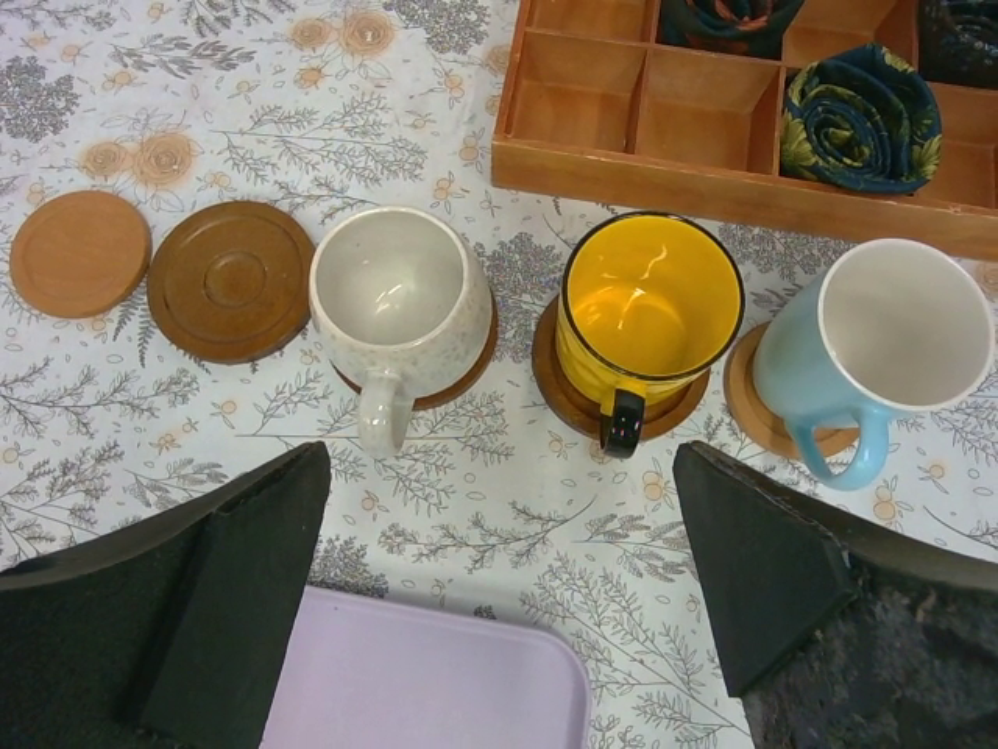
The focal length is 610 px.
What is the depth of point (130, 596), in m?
0.072
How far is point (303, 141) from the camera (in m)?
0.423
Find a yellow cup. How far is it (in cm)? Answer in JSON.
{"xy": [652, 295], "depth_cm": 37.5}
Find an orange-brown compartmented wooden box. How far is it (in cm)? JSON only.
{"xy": [618, 117], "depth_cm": 42.4}
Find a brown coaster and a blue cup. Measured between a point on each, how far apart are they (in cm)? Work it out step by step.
Brown coaster: pixel (764, 428), depth ≈ 36.6 cm
Blue cup: pixel (884, 342), depth ≈ 33.5 cm
Gap across the image ≈ 7.3 cm
Depth gap = 36.6 - 33.5 = 3.1 cm
Distance = sqrt(gap across the image^2 + depth gap^2) = sqrt(7.3^2 + 3.1^2) = 7.9 cm
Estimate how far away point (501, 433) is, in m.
0.372
